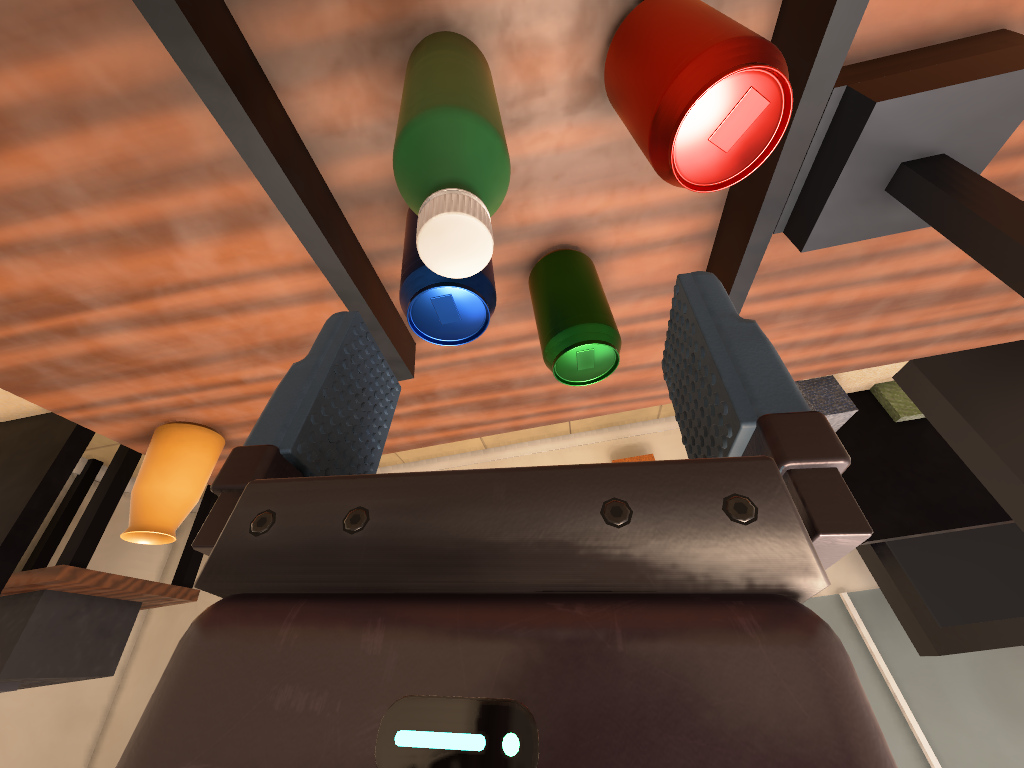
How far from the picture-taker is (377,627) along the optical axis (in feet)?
0.180

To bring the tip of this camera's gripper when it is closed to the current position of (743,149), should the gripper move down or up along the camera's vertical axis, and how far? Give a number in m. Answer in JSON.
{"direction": "up", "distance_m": 0.101}

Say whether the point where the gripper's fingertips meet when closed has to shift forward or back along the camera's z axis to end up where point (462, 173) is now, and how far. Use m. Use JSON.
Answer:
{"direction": "forward", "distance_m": 0.032}

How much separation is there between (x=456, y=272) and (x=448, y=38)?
0.542 ft

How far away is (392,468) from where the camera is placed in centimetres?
234.6

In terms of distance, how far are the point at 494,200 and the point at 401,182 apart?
4.3 cm

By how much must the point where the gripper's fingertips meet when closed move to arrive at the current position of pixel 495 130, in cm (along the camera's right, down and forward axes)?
(-0.9, -9.8, 4.5)

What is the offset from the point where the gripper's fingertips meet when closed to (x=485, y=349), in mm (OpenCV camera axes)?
(-34, -27, 342)

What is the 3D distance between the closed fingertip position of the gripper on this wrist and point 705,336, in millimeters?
58

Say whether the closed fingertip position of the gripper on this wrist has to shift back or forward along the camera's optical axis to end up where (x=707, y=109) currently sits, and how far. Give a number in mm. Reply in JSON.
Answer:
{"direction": "forward", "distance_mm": 49}

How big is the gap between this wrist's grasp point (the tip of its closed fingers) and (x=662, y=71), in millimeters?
163

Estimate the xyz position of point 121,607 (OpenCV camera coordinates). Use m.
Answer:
(-1.371, 0.785, 1.385)

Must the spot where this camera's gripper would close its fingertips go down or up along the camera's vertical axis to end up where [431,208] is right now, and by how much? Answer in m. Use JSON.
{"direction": "up", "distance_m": 0.051}

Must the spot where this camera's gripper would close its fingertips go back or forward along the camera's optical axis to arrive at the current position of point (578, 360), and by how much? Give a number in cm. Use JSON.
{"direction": "forward", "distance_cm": 18.4}

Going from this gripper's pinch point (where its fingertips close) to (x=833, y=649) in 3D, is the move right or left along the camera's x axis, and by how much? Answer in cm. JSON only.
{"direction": "right", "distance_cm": 3.6}

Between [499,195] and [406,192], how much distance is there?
0.043m

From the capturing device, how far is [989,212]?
235 millimetres

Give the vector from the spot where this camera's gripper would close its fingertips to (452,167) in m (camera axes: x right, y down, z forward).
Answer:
(-0.026, -0.074, 0.031)

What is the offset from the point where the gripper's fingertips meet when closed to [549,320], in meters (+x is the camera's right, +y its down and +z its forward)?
(0.029, -0.037, 0.191)

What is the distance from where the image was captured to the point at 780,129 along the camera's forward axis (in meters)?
0.189
